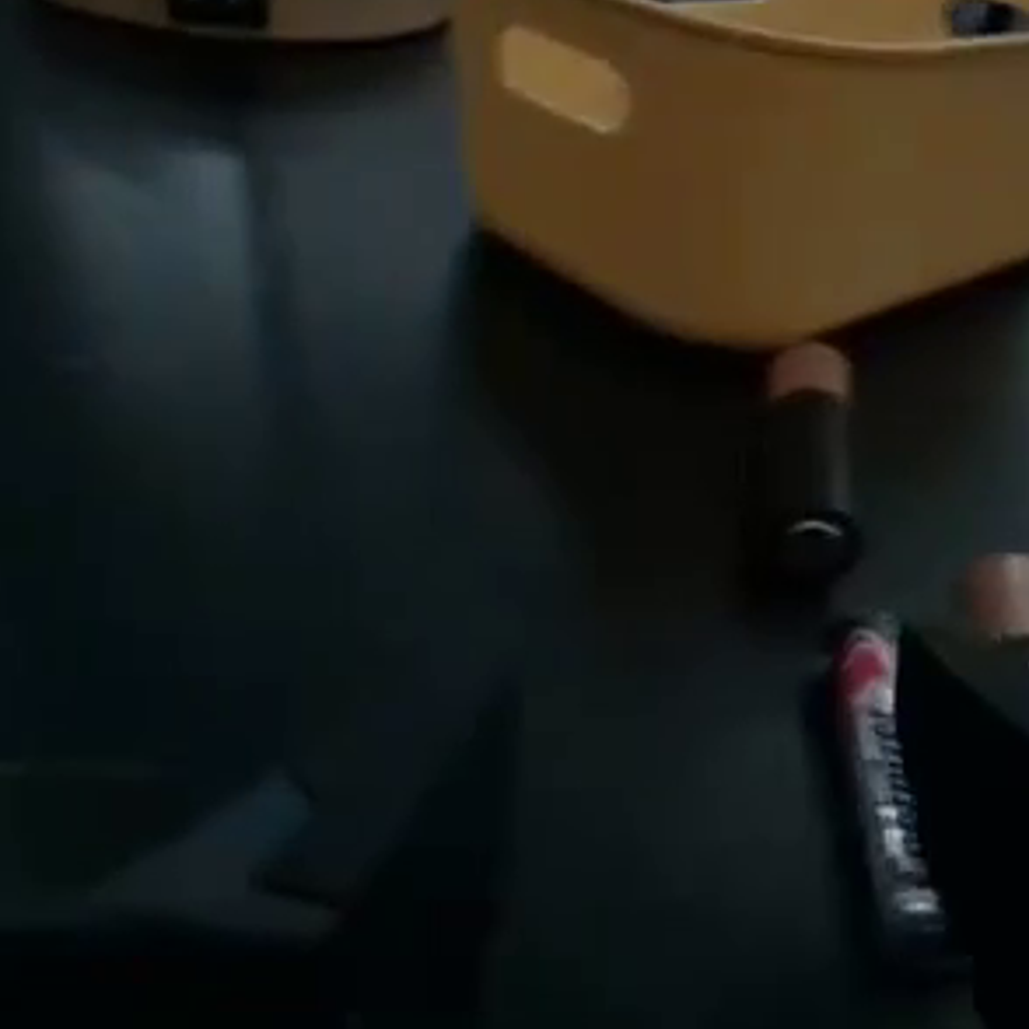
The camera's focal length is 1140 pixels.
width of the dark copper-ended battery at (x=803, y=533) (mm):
14
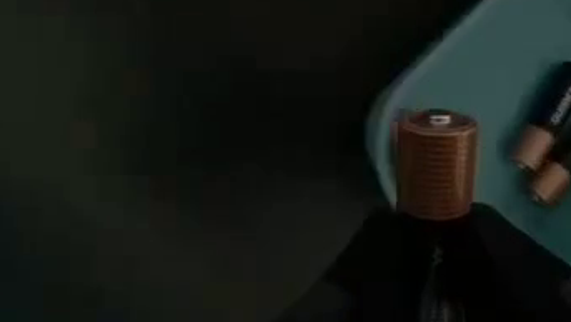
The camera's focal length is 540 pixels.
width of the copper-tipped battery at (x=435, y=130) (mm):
14
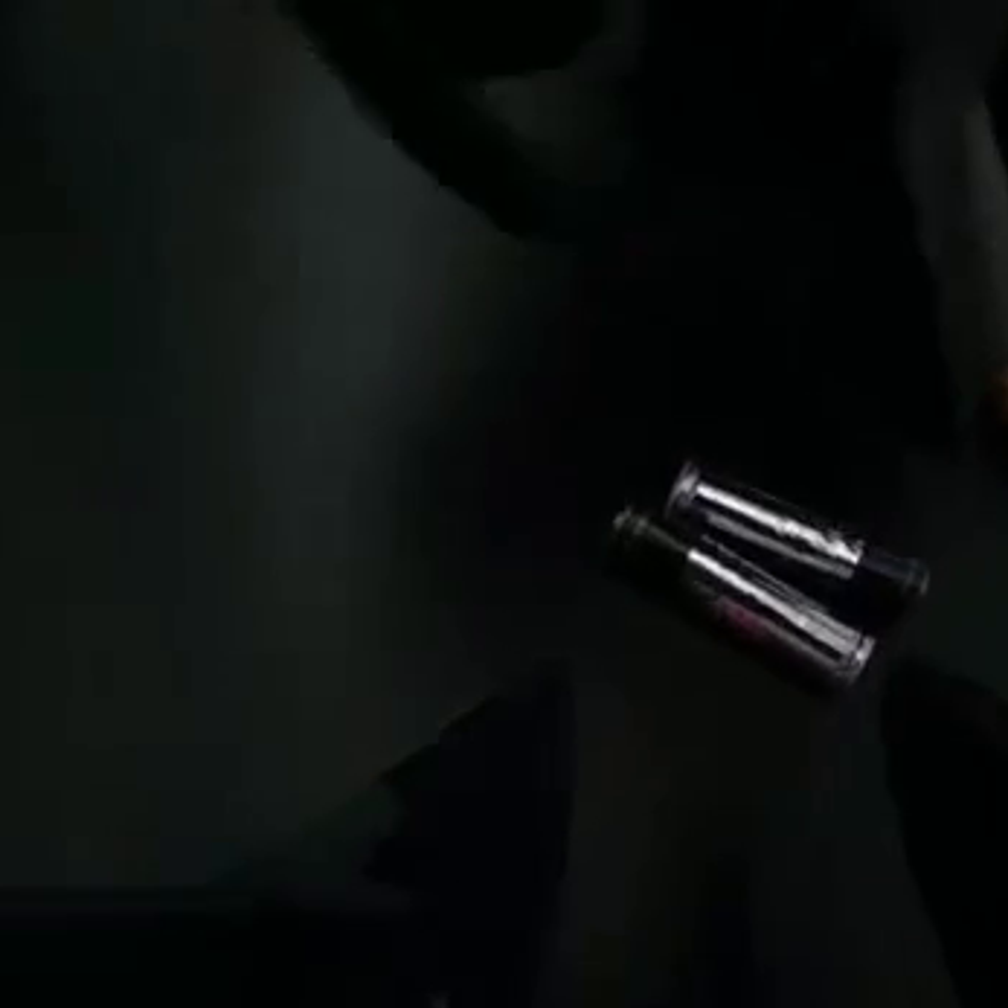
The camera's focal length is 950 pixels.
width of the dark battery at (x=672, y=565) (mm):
11
